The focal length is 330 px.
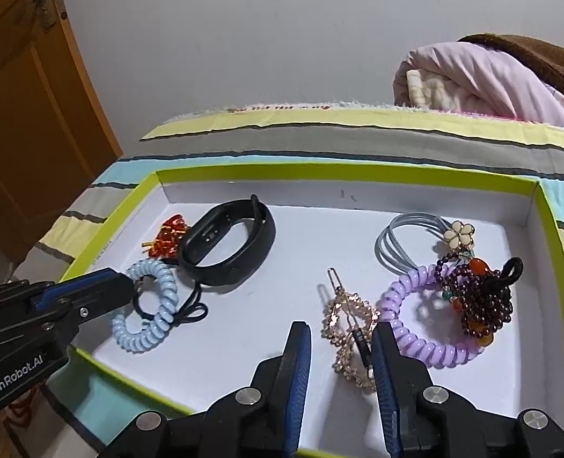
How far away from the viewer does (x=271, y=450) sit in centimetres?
6.2

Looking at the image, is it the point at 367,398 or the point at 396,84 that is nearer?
the point at 367,398

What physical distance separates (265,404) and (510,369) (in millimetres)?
108

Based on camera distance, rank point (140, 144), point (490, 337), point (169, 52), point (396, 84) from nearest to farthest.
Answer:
point (490, 337)
point (140, 144)
point (396, 84)
point (169, 52)

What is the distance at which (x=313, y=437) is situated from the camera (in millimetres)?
113

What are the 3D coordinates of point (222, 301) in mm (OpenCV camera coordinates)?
(-34, 39, 178)

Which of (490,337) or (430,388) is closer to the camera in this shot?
(430,388)

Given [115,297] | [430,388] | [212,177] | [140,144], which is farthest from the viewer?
[140,144]

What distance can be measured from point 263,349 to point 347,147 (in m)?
0.180

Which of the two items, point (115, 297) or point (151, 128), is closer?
point (115, 297)

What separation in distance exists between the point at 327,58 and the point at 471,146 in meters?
1.021

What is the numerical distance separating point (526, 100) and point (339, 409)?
43.5cm

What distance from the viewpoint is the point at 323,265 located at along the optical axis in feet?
0.587

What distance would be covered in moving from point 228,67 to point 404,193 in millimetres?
1111

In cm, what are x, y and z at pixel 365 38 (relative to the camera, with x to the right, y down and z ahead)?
(27.5, -70.0, 103.4)

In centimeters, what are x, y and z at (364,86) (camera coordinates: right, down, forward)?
(29.6, -55.3, 116.1)

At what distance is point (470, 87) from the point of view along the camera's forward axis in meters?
0.417

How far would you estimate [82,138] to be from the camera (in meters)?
0.881

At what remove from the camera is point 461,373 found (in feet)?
0.373

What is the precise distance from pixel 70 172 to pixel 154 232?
3.225ft

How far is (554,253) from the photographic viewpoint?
4.47 inches

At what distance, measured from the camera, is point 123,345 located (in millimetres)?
168

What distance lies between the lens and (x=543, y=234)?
0.420ft
